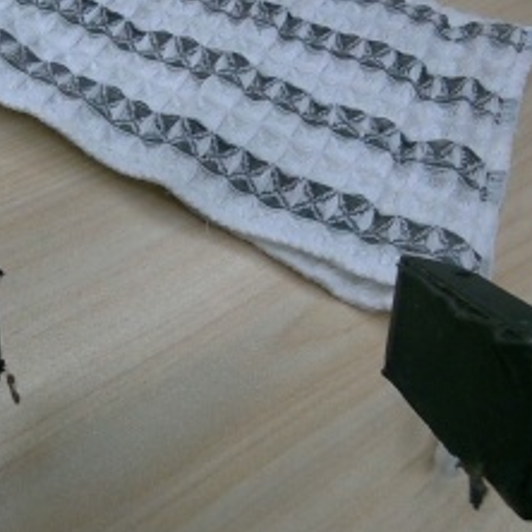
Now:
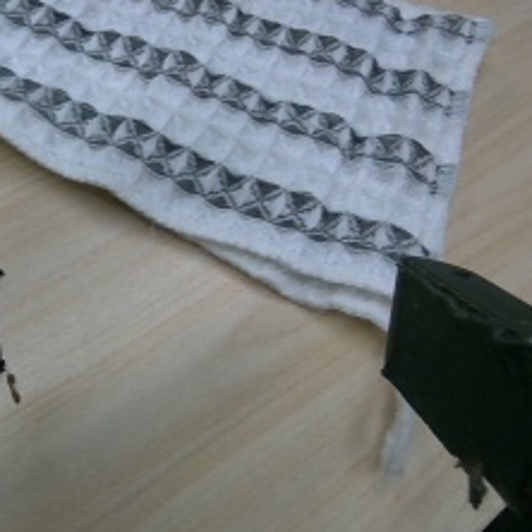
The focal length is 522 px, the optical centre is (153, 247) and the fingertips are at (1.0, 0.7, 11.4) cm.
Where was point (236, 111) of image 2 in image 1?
[288, 113]
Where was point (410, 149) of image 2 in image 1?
[461, 155]
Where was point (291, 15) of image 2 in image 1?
[339, 20]
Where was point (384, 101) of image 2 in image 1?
[433, 108]
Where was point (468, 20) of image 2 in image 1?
[518, 28]
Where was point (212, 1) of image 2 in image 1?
[261, 4]
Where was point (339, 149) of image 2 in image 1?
[390, 154]
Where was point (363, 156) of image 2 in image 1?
[413, 161]
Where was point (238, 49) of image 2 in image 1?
[288, 52]
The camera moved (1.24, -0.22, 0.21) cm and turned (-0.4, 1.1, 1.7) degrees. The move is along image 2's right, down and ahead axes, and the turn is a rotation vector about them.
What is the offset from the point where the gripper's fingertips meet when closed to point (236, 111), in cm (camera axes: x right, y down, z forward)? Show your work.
Match in image 1: (288, 113)
Lens distortion: small
Corrected for the turn = (288, 113) rotated by (0.4, -1.1, -1.7) degrees = (274, 106)
Disparity in x = 274 − 236 = 38 px
Pixels from centre = 274 − 153 = 121 px
Depth = (focal length × move right − pixels from centre × move ahead) / disparity = (522 × 1.24 − 121 × 0.21) / 38 = (647.28 − 25.41) / 38 = 621.87 / 38 = 16.4 cm
Right of the camera = (x − centre x) × depth / focal length = (236 − 153) × 16.4 / 522 = 2.6 cm
Down from the camera = (y − centre y) × depth / focal length = (111 − 247) × 16.4 / 522 = -4.3 cm
From the fingertips = (right, down, depth) − fingertips = (2.6, -4.3, 16.4) − (1.0, 0.7, 11.4) = (1.6, -5.0, 5.0) cm
Would closing now pinch that exact spot? no
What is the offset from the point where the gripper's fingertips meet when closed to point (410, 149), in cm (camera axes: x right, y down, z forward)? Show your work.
Match in image 1: (461, 155)
Lens distortion: small
Corrected for the turn = (461, 155) rotated by (0.4, -1.1, -1.7) degrees = (445, 143)
Disparity in x = 445 − 410 = 35 px
Pixels from centre = 445 − 153 = 292 px
Depth = (focal length × move right − pixels from centre × move ahead) / disparity = (522 × 1.24 − 292 × 0.21) / 35 = (647.28 − 61.32) / 35 = 585.96 / 35 = 16.7 cm
Right of the camera = (x − centre x) × depth / focal length = (410 − 153) × 16.7 / 522 = 8.2 cm
Down from the camera = (y − centre y) × depth / focal length = (149 − 247) × 16.7 / 522 = -3.1 cm
From the fingertips = (right, down, depth) − fingertips = (8.2, -3.1, 16.7) − (1.0, 0.7, 11.4) = (7.2, -3.8, 5.3) cm
Would closing now pinch that exact spot? no
